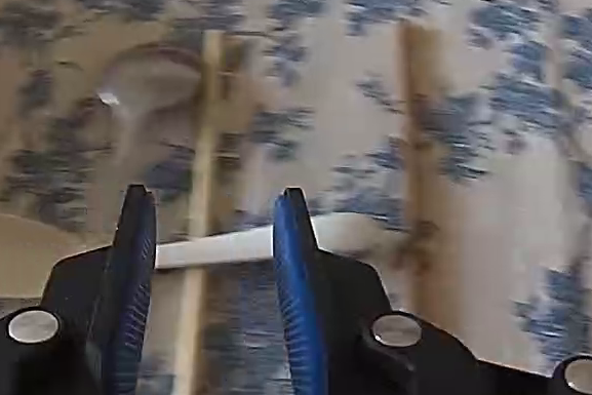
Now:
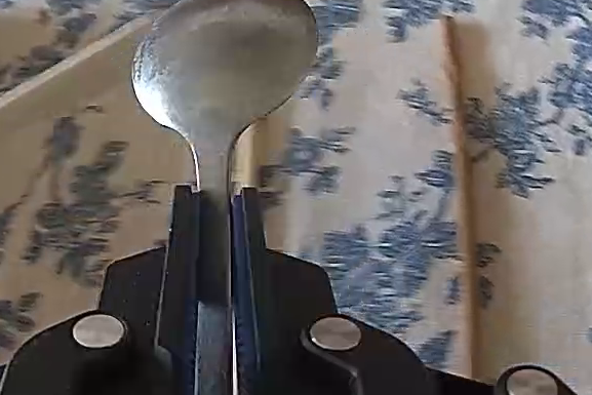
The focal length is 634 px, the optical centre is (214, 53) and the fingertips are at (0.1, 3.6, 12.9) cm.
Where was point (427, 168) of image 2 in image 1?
[377, 151]
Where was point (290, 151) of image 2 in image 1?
[254, 123]
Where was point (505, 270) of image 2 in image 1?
[442, 245]
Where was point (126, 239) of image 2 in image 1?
[98, 192]
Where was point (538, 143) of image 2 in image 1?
[475, 139]
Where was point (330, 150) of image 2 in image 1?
[292, 125]
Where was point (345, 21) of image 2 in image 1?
[309, 10]
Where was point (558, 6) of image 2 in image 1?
[501, 23]
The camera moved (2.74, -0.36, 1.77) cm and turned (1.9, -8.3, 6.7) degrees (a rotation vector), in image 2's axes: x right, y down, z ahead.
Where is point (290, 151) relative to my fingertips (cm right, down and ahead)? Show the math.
Match in image 1: (254, 123)
Lens distortion: small
Corrected for the turn = (254, 123) rotated by (-1.9, 8.3, -6.7) degrees = (357, 135)
Shift in x = 357 − 290 = 67 px
Pixels from centre = 357 − 214 = 143 px
Depth = (focal length × move right − pixels from centre × move ahead) / shift = (634 × 2.74 − 143 × 1.77) / 67 = (1737.16 − 253.11) / 67 = 1484.05 / 67 = 22.1 cm
Right of the camera = (x − centre x) × depth / focal length = (290 − 214) × 22.1 / 634 = 2.6 cm
Down from the camera = (y − centre y) × depth / focal length = (151 − 53) × 22.1 / 634 = 3.4 cm
Offset = (right, down, depth) − fingertips = (2.6, 3.4, 22.1) − (0.1, 3.6, 12.9) = (2.5, -0.2, 9.2) cm
Between the fingers? no
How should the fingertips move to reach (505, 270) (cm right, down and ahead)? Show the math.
Match in image 1: (442, 245)
Lens distortion: too large to triangulate
Estimated depth ≈ 16.8 cm
Right of the camera ≈ 8.8 cm
Down from the camera ≈ 6.5 cm
Offset = (right, down, depth) − fingertips = (8.8, 6.5, 16.8) − (0.1, 3.6, 12.9) = (8.7, 2.9, 3.9) cm
Between the fingers? no
